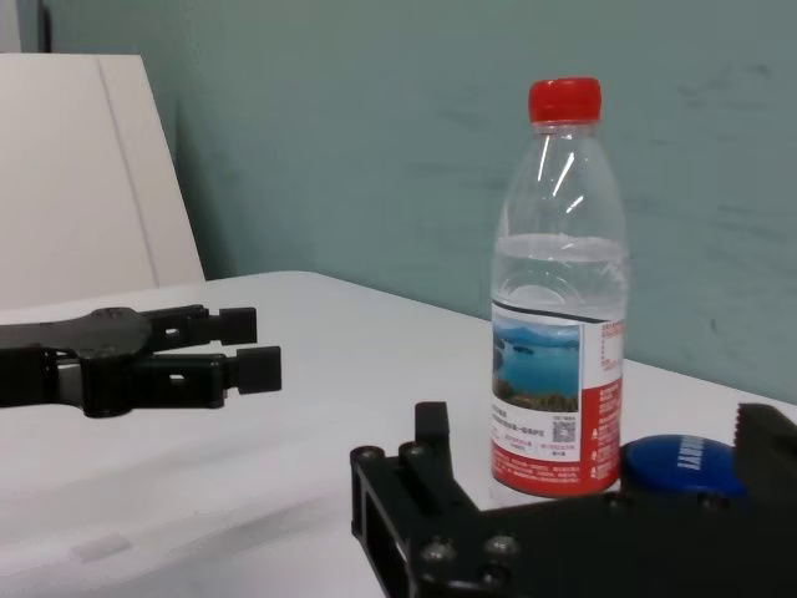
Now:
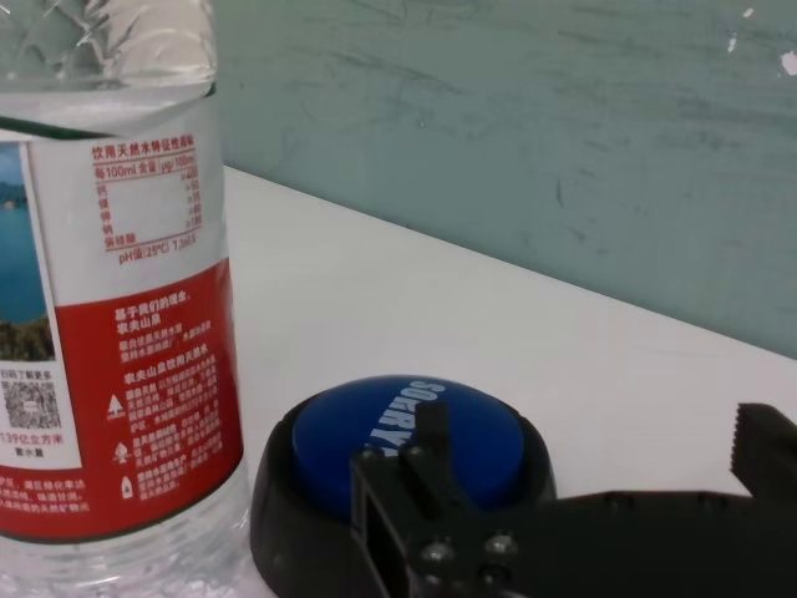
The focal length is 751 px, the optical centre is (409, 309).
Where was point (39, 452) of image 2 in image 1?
[563, 453]
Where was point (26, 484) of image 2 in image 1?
[554, 468]
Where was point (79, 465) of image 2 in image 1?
[578, 459]
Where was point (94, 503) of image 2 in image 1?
[580, 479]
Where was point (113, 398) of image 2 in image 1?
[594, 429]
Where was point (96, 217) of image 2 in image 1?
[600, 352]
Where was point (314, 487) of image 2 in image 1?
[657, 482]
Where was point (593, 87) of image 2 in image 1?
[735, 257]
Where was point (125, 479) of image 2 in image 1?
[593, 468]
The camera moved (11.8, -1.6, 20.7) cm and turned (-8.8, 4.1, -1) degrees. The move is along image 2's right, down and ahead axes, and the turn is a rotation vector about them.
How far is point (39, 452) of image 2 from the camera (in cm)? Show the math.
Same point in image 1: (563, 453)
Lens distortion: small
Without the rotation = (563, 453) rotated by (8.8, -4.1, 1) degrees = (504, 337)
Disparity in x = 504 - 39 = 465 px
Pixels from centre = 504 - 409 = 95 px
Depth = (focal length * move right - pixels from centre * move ahead) / disparity = (751 * 11.8 - 95 * 20.7) / 465 = (8861.8 - 1966.5) / 465 = 6895.3 / 465 = 14.8 cm
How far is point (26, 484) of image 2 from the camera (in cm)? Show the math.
Same point in image 1: (554, 468)
Lens distortion: small
Without the rotation = (554, 468) rotated by (8.8, -4.1, 1) degrees = (495, 351)
Disparity in x = 495 - 26 = 469 px
Pixels from centre = 495 - 409 = 86 px
Depth = (focal length * move right - pixels from centre * move ahead) / disparity = (751 * 11.8 - 86 * 20.7) / 469 = (8861.8 - 1780.2) / 469 = 7081.6 / 469 = 15.1 cm
